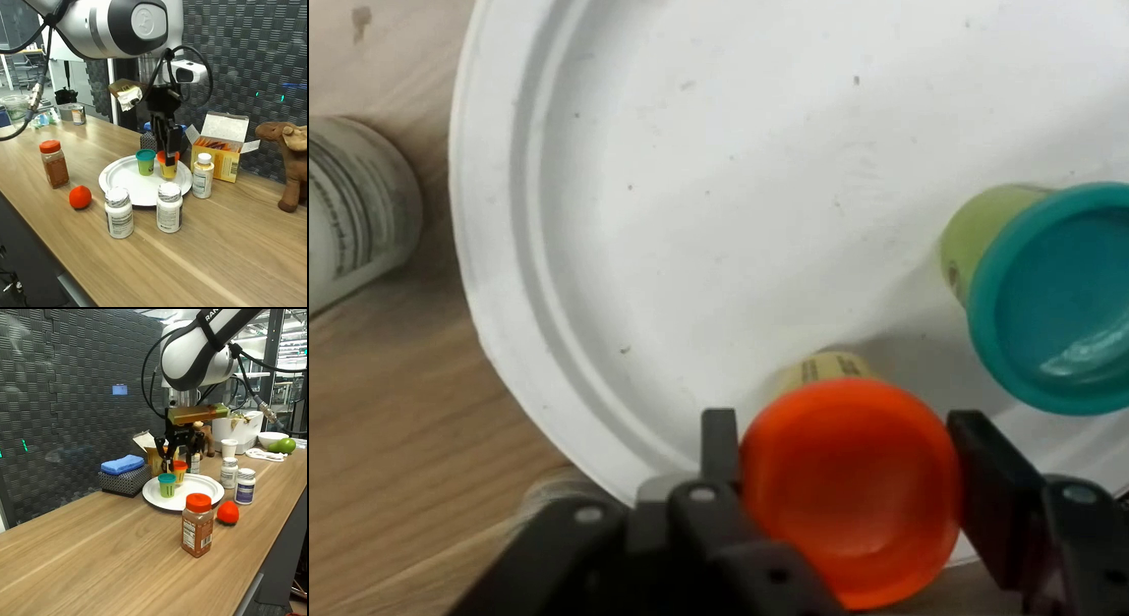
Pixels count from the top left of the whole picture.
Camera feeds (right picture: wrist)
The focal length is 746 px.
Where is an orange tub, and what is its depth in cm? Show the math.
Pixel: (854, 491)
Edges: (773, 401), (947, 563)
Apparent span = √((947 − 773)² + (563 − 401)²) = 238 px
Actual span ≈ 5.0 cm
Depth = focal length × actual span / apparent span = 746 × 5.0 / 238 = 15.7 cm
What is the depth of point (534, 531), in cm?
11.3
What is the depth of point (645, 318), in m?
0.22
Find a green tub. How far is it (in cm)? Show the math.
Pixel: (1092, 298)
Edges: (1078, 185), (1084, 416)
Apparent span = √((1084 − 1078)² + (416 − 185)²) = 231 px
Actual span ≈ 5.0 cm
Depth = focal length × actual span / apparent span = 746 × 5.0 / 231 = 16.1 cm
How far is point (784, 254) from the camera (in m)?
0.21
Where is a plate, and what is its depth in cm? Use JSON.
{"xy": [705, 196], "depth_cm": 20.6}
